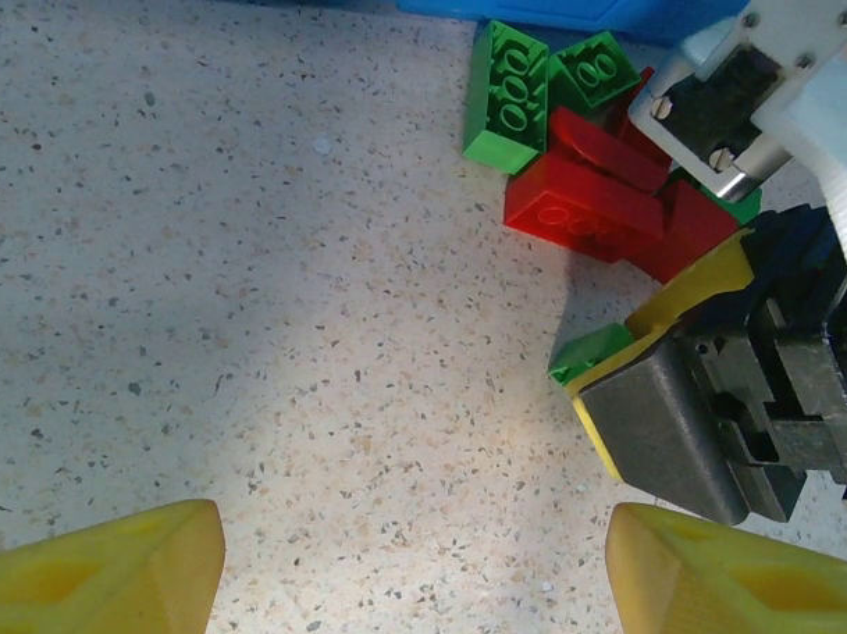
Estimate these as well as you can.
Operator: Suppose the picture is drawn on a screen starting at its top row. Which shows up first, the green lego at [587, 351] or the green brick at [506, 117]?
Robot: the green brick
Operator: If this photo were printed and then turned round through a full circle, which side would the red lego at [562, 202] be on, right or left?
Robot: right
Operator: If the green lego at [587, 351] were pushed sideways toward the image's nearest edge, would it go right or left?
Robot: right
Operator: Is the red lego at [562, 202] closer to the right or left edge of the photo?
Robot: right
